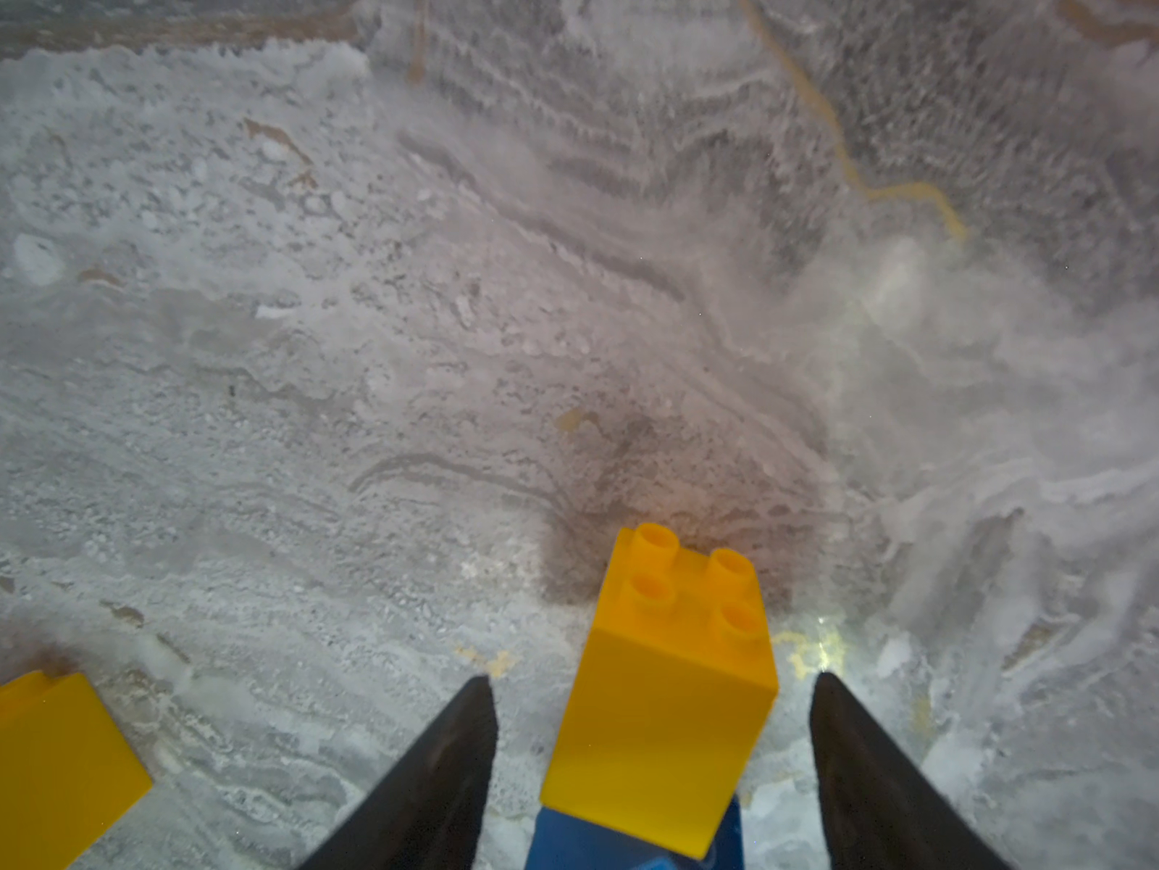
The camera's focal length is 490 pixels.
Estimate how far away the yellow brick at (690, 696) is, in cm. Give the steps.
Actual span ≈ 3.2 cm
Opposite edges: (580, 663), (766, 719)
Apparent span = √((766 - 580)² + (719 - 663)²) = 194 px
Distance from the camera = focal length · actual span / apparent span = 490 · 3.2 / 194 = 8.1 cm
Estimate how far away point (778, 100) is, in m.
0.08
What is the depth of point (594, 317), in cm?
9.6
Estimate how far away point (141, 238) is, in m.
0.10
